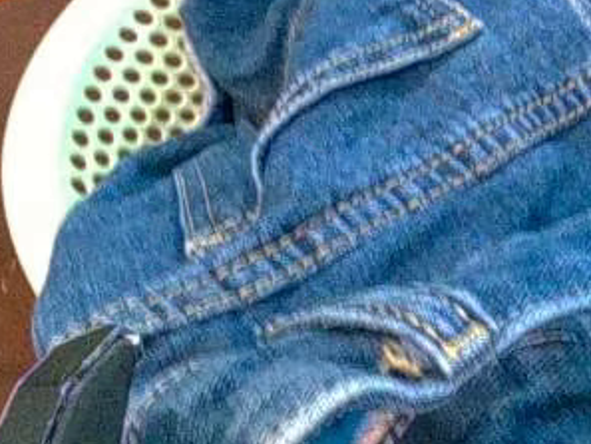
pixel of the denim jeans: (x=564, y=82)
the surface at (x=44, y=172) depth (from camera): 248 mm
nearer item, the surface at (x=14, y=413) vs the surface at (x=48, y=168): The surface at (x=14, y=413)
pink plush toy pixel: No pink plush toy in view
